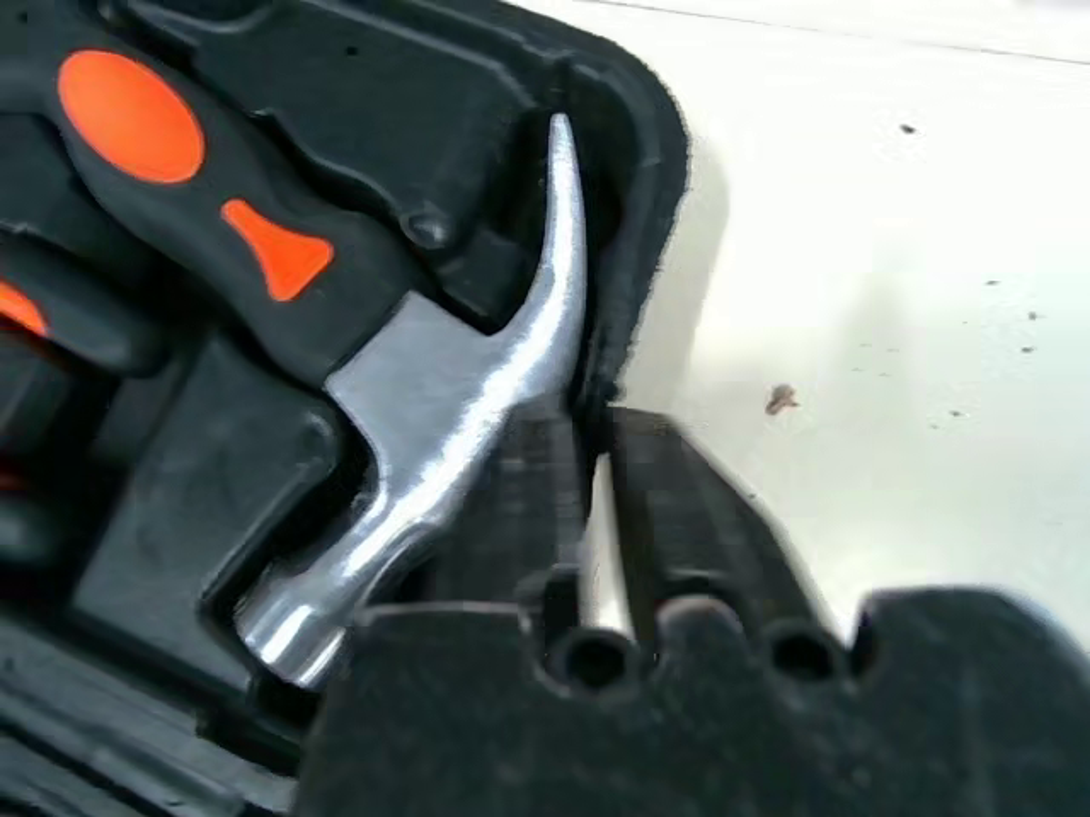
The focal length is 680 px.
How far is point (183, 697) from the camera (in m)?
0.114
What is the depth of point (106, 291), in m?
0.125
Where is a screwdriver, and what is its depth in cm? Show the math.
Location: (51, 297)
Edges: (57, 343), (92, 277)
Span in the image = √((92 - 57)² + (343 - 277)²) = 75 px
Physical span ≈ 1.4 cm
Distance = focal length · physical span / span in the image = 680 · 1.4 / 75 = 12.7 cm
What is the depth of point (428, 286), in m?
0.125
